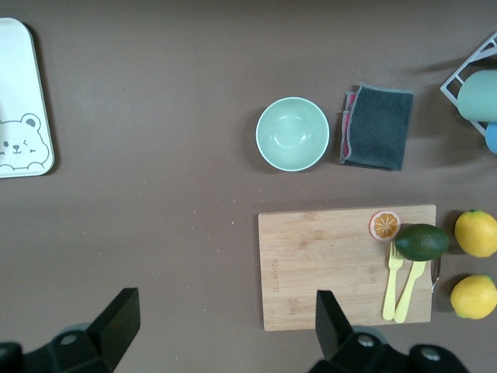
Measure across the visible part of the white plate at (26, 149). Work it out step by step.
Physical size ≈ 25.7 cm
Opposite edges: (26, 28), (26, 176)
Apparent size = 176 - 28 = 148 px
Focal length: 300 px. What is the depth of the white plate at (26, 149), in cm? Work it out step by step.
Distance from the camera = focal length * physical size / apparent size = 300 * 25.7 / 148 = 52.1 cm
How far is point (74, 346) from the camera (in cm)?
10.2
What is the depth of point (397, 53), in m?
0.520
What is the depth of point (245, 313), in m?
0.599
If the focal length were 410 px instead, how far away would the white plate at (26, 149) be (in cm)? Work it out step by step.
Distance from the camera = focal length * physical size / apparent size = 410 * 25.7 / 148 = 71.2 cm
